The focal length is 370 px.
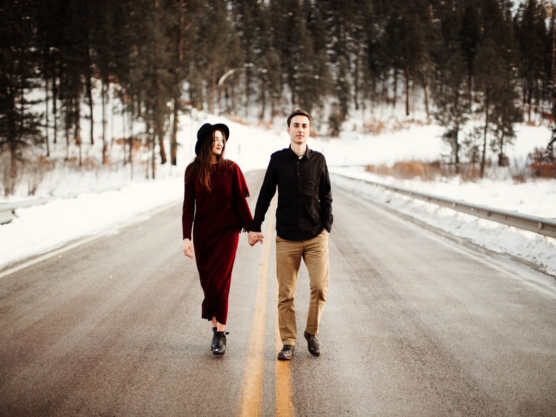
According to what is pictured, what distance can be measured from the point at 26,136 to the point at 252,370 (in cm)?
2765

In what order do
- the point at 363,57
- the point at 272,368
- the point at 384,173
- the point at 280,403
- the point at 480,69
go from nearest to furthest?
1. the point at 280,403
2. the point at 272,368
3. the point at 384,173
4. the point at 480,69
5. the point at 363,57

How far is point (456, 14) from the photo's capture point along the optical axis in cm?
7278

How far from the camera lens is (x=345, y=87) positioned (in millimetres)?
64402

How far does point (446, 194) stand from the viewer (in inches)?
715

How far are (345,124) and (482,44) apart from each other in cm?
2444

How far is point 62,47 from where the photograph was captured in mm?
34539

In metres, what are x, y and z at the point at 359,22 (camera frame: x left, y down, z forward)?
(-16.92, -38.68, 76.58)

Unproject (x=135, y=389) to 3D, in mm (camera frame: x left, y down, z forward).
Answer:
(1119, 1427, 2950)

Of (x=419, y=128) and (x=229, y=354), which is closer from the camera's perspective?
(x=229, y=354)

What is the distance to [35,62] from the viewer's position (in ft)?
88.9

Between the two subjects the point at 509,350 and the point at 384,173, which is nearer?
the point at 509,350

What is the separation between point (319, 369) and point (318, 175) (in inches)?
69.1

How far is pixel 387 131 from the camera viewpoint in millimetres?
60173

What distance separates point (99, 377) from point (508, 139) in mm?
44693

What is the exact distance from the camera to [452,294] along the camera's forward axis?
17.1 feet

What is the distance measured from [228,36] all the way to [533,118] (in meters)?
52.9

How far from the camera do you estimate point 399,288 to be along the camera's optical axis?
5.44 m

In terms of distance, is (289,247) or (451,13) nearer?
(289,247)

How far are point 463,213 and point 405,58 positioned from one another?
64.7 m

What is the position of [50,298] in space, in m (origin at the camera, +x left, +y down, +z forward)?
(2.95, 1.18, 4.90)

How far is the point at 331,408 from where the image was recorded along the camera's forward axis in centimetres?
270

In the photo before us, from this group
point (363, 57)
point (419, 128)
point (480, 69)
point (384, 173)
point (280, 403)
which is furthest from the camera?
point (363, 57)
